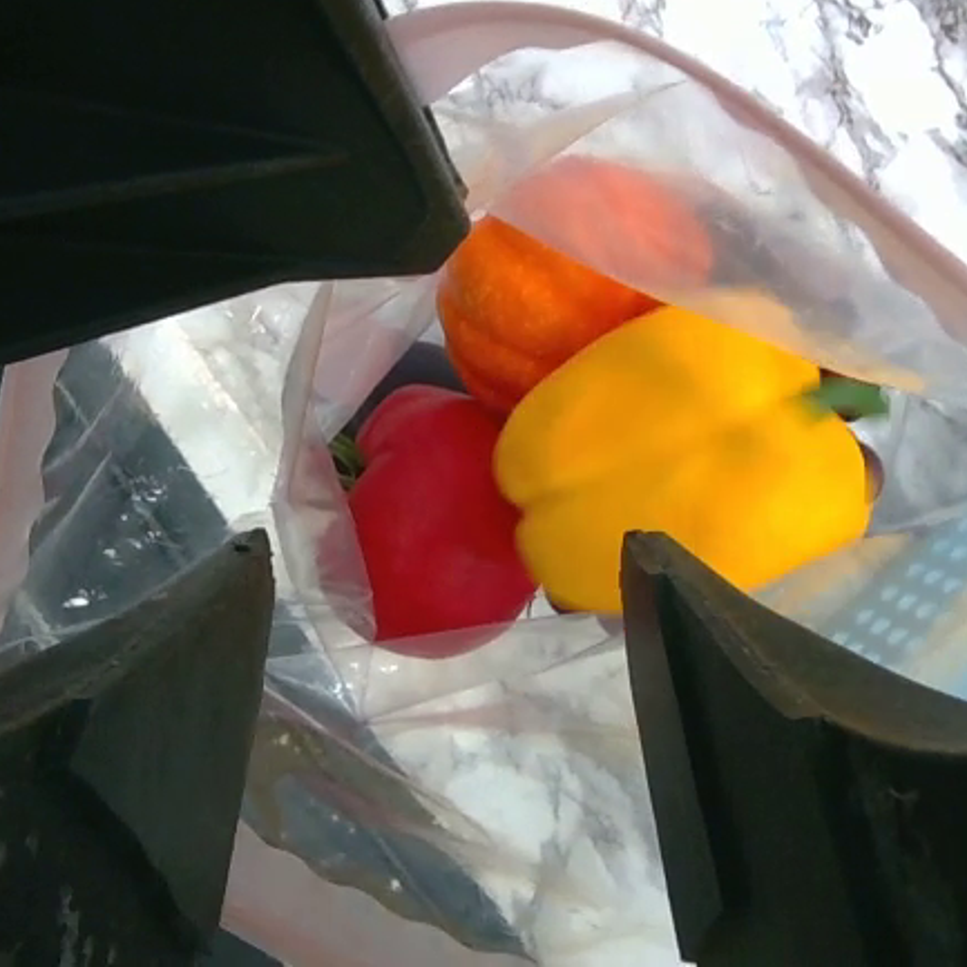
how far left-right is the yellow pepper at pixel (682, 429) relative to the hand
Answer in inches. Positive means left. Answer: -2.0
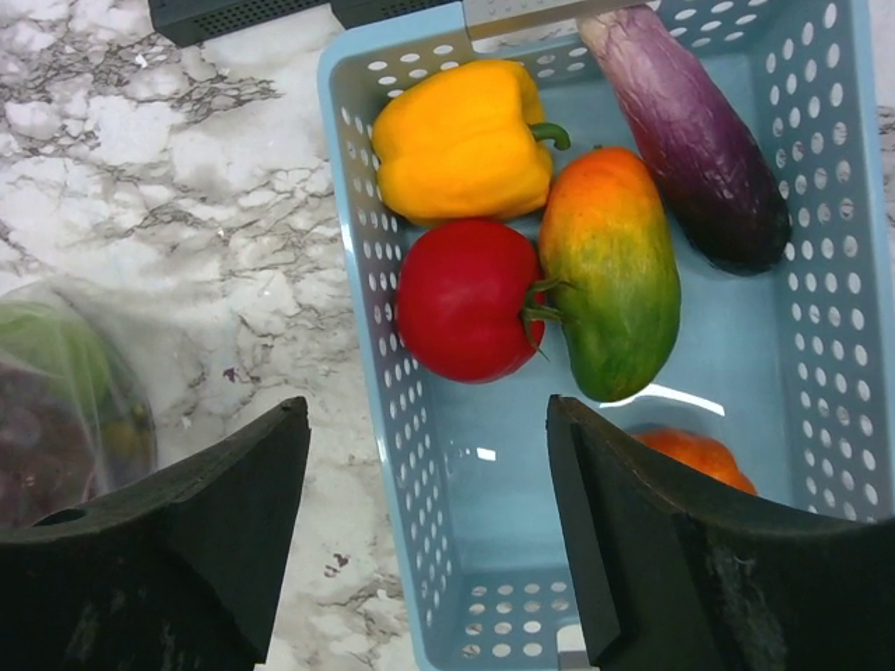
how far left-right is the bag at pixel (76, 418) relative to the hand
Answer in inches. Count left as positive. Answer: 7.2
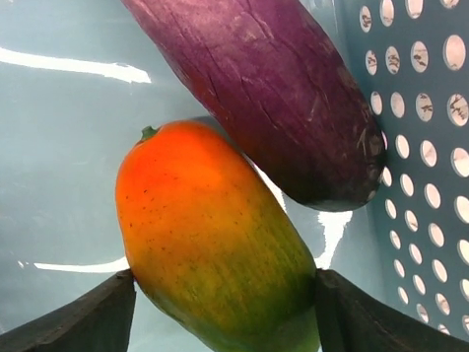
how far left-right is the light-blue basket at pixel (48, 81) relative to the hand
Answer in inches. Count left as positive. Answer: 2.8
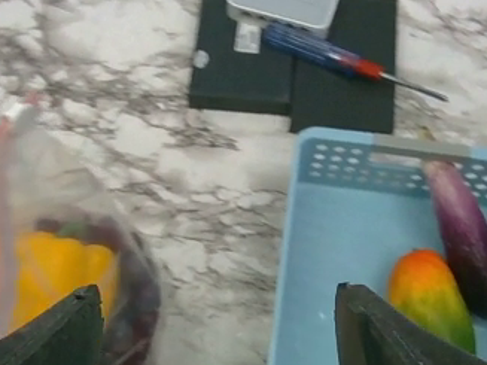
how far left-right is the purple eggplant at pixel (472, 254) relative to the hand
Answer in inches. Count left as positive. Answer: -7.7
